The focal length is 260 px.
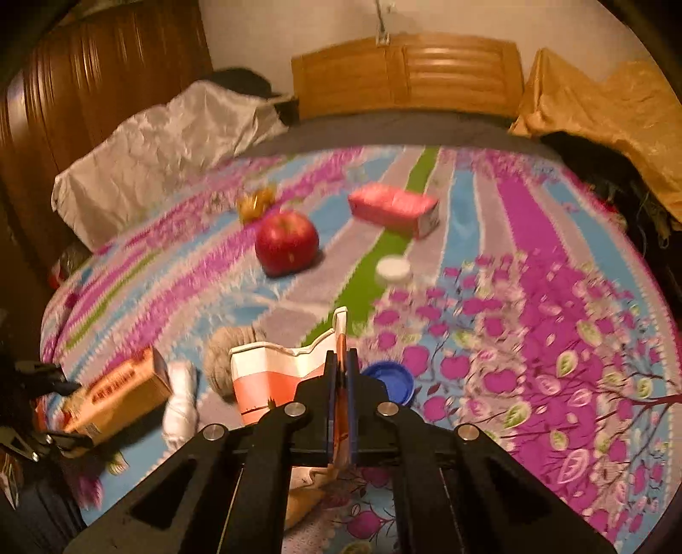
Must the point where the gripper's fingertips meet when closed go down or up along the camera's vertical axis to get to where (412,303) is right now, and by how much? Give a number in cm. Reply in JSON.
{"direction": "up", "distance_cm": 2.5}

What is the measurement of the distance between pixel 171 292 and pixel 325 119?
1.49 meters

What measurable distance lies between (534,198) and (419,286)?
327mm

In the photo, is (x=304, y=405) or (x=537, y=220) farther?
(x=537, y=220)

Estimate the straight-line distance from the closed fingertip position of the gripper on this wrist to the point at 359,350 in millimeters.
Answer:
79

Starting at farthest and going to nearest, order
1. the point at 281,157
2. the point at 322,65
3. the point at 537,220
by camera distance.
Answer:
the point at 322,65 → the point at 281,157 → the point at 537,220

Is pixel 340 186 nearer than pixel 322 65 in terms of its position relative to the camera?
Yes

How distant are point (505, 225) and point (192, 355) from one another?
41.0 cm

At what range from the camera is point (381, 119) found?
105.8 centimetres

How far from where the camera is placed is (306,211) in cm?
43.1

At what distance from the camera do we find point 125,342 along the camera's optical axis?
25.7 cm

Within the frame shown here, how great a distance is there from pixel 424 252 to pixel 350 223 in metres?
0.13

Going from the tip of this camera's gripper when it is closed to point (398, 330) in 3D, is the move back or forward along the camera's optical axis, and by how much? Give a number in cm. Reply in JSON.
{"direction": "forward", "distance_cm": 8.4}

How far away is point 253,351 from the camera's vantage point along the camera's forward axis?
13.8 centimetres

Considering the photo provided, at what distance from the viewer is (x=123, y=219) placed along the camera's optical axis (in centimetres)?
92.3

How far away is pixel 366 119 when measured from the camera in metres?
1.11

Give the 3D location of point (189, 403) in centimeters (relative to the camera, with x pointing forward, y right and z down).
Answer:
(18.3, -13.0, 9.7)

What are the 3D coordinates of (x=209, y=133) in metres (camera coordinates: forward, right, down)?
(1.241, -0.796, -0.964)

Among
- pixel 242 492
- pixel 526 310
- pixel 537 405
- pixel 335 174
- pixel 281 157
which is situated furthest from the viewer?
pixel 281 157

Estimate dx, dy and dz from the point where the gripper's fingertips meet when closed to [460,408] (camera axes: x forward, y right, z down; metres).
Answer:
(0.021, 0.080, 0.042)

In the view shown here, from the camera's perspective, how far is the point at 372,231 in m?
0.35

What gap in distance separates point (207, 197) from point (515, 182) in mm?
773

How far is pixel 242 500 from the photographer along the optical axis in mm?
44

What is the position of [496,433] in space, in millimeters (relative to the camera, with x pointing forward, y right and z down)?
(130, 101, 92)

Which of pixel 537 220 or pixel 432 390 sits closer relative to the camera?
pixel 432 390

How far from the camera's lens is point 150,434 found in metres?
0.17

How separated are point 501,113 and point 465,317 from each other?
1560mm
